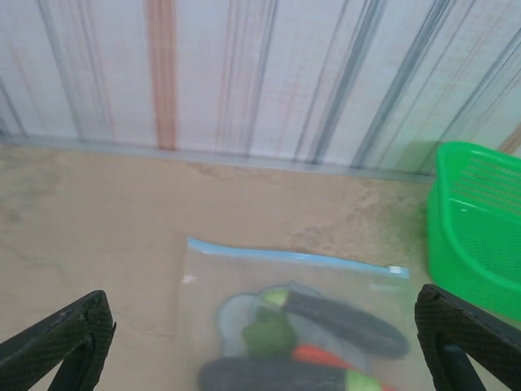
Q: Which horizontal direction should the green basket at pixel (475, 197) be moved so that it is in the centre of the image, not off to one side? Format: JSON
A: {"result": "left"}
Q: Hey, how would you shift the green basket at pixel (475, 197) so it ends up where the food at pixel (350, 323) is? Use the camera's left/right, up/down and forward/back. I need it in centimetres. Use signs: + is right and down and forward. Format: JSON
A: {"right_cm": -26.3, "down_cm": 14.8, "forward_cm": -16.4}
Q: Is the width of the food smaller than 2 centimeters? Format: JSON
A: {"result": false}
